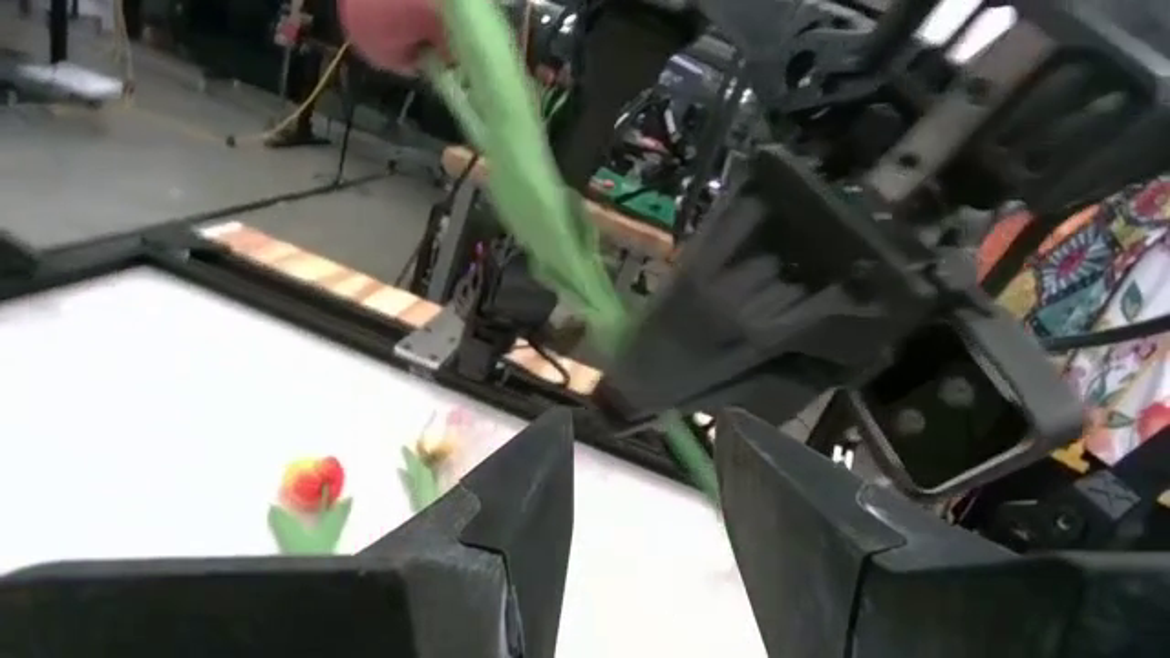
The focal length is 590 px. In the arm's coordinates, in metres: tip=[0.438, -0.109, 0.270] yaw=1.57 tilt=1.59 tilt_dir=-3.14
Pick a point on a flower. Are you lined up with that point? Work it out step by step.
Flower: at (315, 476)
Spot straight below the gripper: below the image
Gap right in the image ≈ -0.120 m
Gap up in the image ≈ 0.253 m
Image right, in the arm's axes = (cos(yaw), sin(yaw)) = (cos(1.57), sin(1.57)) = (0.001, 1.000)
Image up, in the arm's axes = (-sin(yaw), cos(yaw)) = (-1.000, 0.001)
Move = gap right * image right + gap up * image up = -0.120 * (0.001, 1.000) + 0.253 * (-1.000, 0.001) = (-0.253, -0.120) m
Target = tip + move = (0.438, -0.109) + (-0.253, -0.120) = (0.185, -0.229) m
Distance to move = sqrt((-0.253)^2 + (-0.120)^2) = 0.280 m
Lined up (within 0.02 m)? 0.280 >= 0.02, so no
